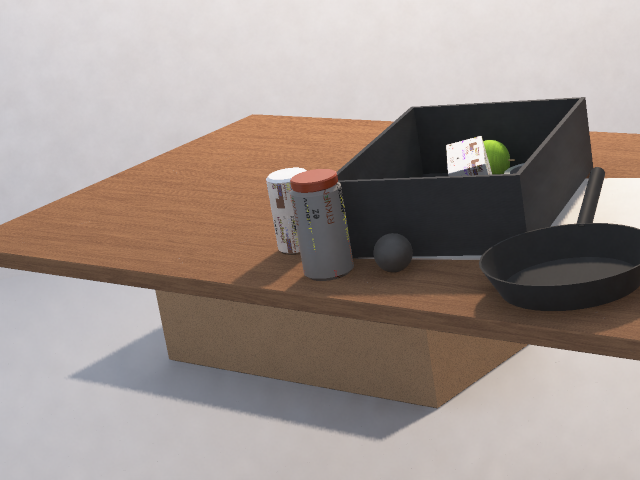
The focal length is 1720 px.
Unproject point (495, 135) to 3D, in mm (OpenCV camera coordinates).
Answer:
(291, -173, 2849)

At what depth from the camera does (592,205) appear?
246.7cm

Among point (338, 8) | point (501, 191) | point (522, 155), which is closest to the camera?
point (501, 191)

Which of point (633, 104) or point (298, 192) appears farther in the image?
point (633, 104)

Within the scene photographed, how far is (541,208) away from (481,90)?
276.2 cm

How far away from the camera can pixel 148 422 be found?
3.94 meters

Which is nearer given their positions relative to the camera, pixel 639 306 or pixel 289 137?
pixel 639 306

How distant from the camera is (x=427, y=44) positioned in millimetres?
5180

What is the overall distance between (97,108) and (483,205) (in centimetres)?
273.6

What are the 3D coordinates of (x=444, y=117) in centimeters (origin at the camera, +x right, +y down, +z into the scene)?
(20.8, -20.4, 287.1)

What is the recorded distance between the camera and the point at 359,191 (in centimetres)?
253.3

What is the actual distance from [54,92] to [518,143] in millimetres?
2436

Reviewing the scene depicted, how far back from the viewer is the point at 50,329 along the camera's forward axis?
463.5 centimetres

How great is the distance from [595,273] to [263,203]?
757 mm

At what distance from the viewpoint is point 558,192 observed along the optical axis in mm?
2616

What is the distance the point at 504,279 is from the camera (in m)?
2.37

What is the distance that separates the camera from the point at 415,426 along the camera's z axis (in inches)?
145.14
